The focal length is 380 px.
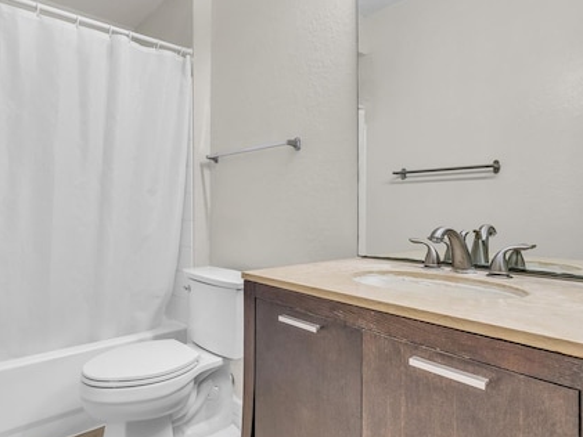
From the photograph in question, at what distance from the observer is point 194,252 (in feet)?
6.51

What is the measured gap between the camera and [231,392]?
172 centimetres

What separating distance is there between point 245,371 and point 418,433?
49 cm

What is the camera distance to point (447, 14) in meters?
1.20

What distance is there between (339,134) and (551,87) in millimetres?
632

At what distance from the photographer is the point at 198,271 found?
5.62 ft

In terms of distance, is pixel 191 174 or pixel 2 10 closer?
pixel 2 10

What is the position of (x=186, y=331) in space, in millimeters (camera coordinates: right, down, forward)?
(-554, 585, 1895)

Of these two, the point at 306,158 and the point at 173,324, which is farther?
the point at 173,324

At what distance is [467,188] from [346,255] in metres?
0.46

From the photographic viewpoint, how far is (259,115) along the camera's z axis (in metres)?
1.74

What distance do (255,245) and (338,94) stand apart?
753 millimetres

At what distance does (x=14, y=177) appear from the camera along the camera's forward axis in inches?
55.8

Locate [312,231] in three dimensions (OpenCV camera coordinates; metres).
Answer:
(0.07, 0.05, 1.54)

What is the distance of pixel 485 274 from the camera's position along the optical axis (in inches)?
42.5

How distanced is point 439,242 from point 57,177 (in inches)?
59.4

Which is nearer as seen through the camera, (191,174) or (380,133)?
(380,133)

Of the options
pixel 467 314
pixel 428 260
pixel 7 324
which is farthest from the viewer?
pixel 7 324

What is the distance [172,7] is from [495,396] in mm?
2339

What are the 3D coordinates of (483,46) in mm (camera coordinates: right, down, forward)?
(529, -486, 1138)

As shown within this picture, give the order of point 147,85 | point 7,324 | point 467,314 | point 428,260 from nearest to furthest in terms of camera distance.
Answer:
1. point 467,314
2. point 428,260
3. point 7,324
4. point 147,85

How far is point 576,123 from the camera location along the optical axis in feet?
3.26

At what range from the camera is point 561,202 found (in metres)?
1.02
